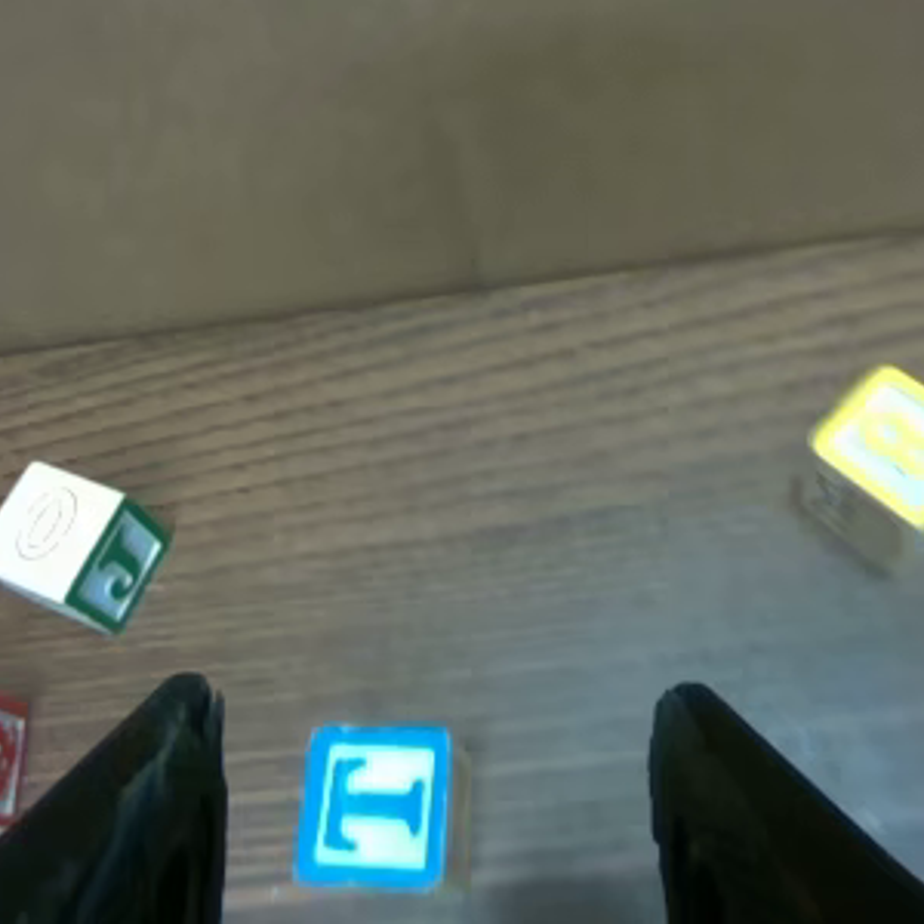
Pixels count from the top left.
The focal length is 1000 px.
**Question:** If the photo were rotated 90 degrees clockwise, which would be further right: the blue cube at x=371, y=845 or the green-faced cube at x=72, y=543?
[A] the blue cube
[B] the green-faced cube
**Answer:** B

**Question:** Counting sideways only, which of the green-faced cube at x=72, y=543 or the blue cube at x=371, y=845 sits farther from the right side of the frame?
[A] the blue cube
[B] the green-faced cube
**Answer:** B

**Question:** Scanning upward from the bottom edge of the image, which of the green-faced cube at x=72, y=543 or the blue cube at x=371, y=845 do you hit last?
[A] the green-faced cube
[B] the blue cube
**Answer:** A

**Question:** After rotating the picture half a turn, is the blue cube at x=371, y=845 on the right or left of the green-faced cube at x=72, y=543?
[A] right
[B] left
**Answer:** B

